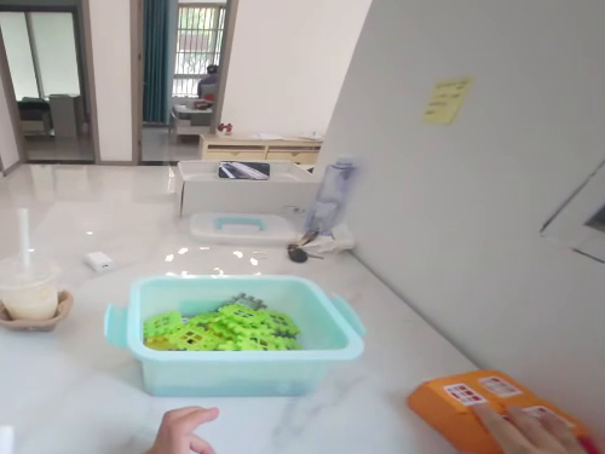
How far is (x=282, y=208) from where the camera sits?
3.662 ft

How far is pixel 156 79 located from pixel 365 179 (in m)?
6.81

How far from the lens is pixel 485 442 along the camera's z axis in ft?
1.38

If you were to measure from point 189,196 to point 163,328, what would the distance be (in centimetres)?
70.1

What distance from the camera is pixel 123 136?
12.418ft

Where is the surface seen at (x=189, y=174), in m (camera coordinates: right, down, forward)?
(-0.327, -0.216, 1.140)

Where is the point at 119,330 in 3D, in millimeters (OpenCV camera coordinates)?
(-190, 146, 364)

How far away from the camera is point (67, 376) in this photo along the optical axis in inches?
14.41

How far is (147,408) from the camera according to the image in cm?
35.9

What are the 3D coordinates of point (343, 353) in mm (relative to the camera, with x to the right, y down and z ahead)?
(43, 168, 404)

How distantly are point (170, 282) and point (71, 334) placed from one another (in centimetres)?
18.2

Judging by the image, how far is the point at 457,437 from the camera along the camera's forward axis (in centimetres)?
43.4

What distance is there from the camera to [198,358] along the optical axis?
35.2cm

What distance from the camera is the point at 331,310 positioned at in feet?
1.51

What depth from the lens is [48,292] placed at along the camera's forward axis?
0.42m

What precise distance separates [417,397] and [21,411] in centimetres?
44.4

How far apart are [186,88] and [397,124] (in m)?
7.30
